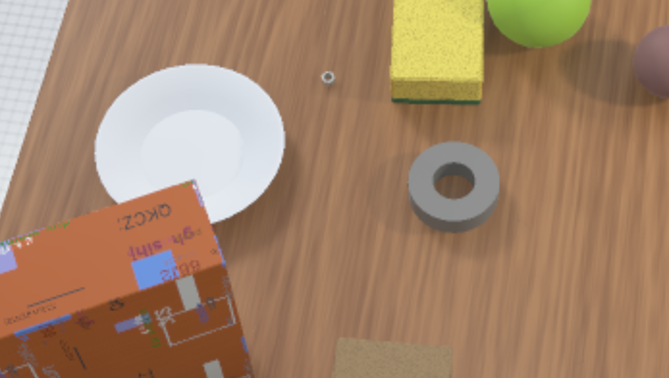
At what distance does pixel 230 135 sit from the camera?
1181 millimetres

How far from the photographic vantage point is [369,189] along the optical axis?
1.155 metres

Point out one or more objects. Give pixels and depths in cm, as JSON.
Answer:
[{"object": "plate", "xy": [191, 137], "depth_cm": 118.2}]

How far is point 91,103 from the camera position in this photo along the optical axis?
1208 mm

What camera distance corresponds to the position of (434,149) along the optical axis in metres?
1.148

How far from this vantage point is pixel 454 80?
1159mm
